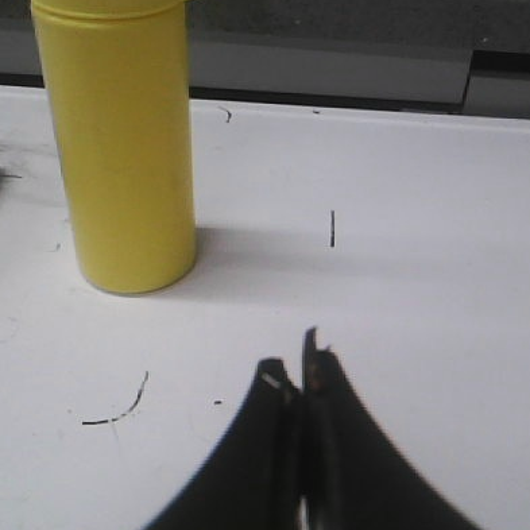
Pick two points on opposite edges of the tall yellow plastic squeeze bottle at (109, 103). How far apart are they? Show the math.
Physical size ≈ 5.7 cm
Edge pixels: (52, 110), (186, 94)
Size in pixels = √((186 - 52)² + (110 - 94)²) = 135 px
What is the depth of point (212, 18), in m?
0.487
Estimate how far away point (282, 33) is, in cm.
49.1
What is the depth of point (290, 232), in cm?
39.3
